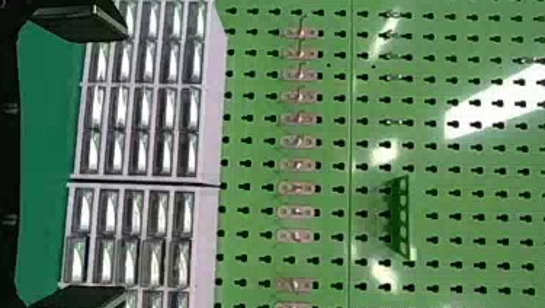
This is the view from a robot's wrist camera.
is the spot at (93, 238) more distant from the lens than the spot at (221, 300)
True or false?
False.
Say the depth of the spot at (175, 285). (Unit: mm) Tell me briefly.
Roughly 497 millimeters.
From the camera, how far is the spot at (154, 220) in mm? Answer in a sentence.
The spot at (154, 220) sits about 513 millimeters away.
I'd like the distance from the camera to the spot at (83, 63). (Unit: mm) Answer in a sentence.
The depth is 568 millimeters.
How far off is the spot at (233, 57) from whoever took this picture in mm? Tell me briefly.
Somewhere near 709 millimeters.
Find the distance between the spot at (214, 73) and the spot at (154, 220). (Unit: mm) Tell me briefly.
285 millimeters
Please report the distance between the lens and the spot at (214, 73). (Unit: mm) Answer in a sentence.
That's 598 millimeters.
